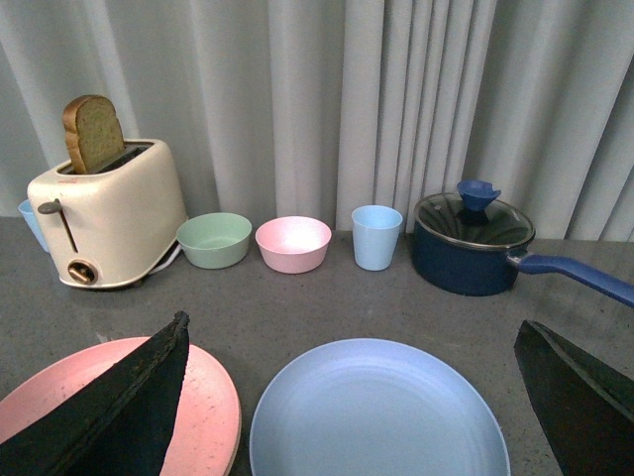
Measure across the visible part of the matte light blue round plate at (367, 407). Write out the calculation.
True span: about 21.4 cm
Opposite edges: (257, 407), (487, 407)
Apparent span = 487 - 257 = 230 px
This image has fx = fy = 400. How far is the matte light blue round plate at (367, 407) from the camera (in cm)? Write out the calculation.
Depth = focal length * true span / apparent span = 400 * 21.4 / 230 = 37.2 cm
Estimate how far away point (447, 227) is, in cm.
53.5
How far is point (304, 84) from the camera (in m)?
0.568
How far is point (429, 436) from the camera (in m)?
0.360
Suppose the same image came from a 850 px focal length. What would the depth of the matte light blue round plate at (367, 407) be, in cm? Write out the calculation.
Depth = focal length * true span / apparent span = 850 * 21.4 / 230 = 79.1 cm
